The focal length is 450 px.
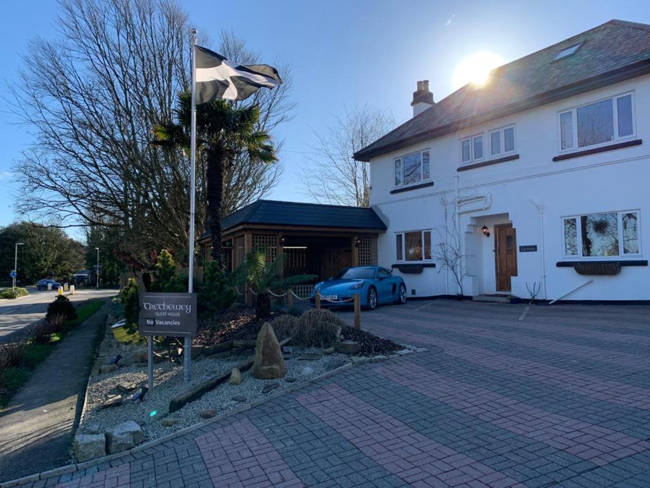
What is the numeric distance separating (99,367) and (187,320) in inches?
120

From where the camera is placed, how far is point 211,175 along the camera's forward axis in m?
14.1

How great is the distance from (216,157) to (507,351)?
1021cm

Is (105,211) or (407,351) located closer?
(407,351)

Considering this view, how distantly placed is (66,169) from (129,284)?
51.0 feet

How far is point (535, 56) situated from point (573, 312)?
441 inches

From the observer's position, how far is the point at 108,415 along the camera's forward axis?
5.75 m

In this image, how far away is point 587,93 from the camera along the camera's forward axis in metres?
12.6

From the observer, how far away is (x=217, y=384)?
623 centimetres

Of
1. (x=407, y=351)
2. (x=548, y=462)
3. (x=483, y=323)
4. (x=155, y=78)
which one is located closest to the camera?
(x=548, y=462)

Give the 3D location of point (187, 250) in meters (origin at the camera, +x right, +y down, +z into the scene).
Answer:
(-6.16, 0.30, 20.38)

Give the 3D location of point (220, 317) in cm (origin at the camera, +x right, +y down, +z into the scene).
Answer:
(-243, 171, 1059)

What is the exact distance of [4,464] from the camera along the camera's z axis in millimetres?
4691

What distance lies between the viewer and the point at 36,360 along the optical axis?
33.7 feet

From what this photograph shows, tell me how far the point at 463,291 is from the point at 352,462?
41.9 ft

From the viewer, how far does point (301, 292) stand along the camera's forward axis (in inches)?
688

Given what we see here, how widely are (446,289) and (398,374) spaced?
10.6 meters

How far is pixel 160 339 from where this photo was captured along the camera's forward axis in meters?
8.66

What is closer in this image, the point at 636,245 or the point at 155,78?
the point at 636,245

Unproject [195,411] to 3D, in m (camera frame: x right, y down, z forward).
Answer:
(-1.54, 2.00, 5.43)

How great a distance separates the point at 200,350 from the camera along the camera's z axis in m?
8.18

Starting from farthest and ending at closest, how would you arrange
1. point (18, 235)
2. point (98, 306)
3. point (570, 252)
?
point (18, 235), point (98, 306), point (570, 252)

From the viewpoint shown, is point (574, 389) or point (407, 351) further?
point (407, 351)
